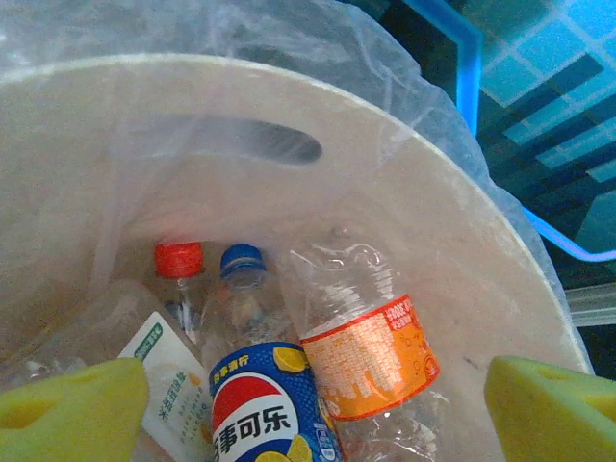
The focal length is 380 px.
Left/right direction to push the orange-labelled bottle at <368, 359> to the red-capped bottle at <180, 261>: left.
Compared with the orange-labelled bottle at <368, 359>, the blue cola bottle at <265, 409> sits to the left in the photo.
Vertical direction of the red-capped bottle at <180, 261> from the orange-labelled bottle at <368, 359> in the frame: up
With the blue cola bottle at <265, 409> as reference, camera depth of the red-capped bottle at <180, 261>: farther.
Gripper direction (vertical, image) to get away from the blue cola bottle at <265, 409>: up.
